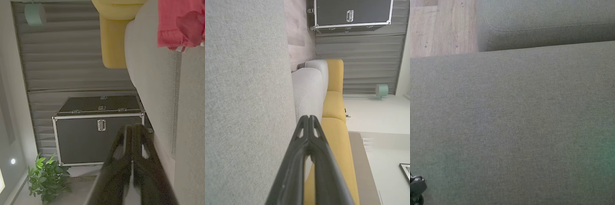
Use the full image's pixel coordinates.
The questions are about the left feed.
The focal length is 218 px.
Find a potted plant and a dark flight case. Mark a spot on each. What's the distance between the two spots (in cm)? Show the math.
Potted plant: at (46, 178), depth ~ 326.6 cm
Dark flight case: at (99, 130), depth ~ 281.2 cm
Difference in the image plane ~ 114.3 cm
Depth difference = 326.6 - 281.2 = 45.4 cm
Distance = sqrt(difference in the image plane**2 + depth difference**2) = sqrt(114.3**2 + 45.4**2) = 123.0 cm
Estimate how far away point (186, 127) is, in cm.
33.8
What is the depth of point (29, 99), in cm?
377.8
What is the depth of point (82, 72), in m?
3.654
